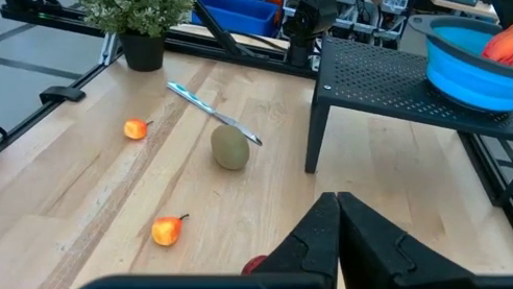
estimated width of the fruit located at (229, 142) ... 5.1 cm.
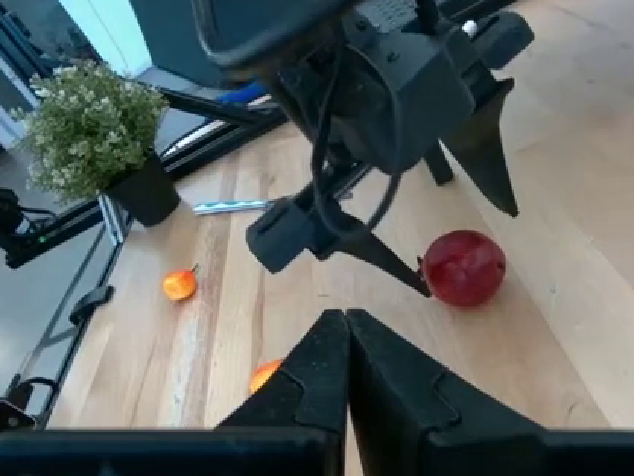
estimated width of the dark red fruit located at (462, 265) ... 4.5 cm.
